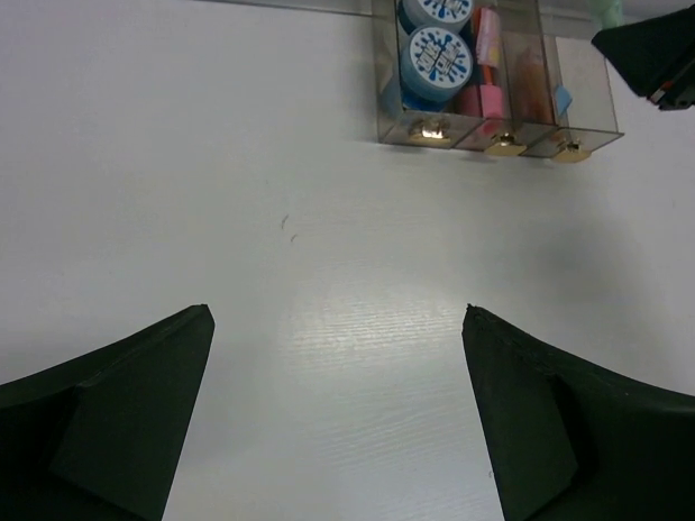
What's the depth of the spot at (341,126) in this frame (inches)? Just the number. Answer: 16.7
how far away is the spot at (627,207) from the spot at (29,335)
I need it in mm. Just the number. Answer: 599
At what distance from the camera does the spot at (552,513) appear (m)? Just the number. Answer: 0.084
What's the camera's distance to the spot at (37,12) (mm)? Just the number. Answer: 368
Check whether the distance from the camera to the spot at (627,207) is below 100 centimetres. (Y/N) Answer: Y.
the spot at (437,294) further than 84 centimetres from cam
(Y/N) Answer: N.
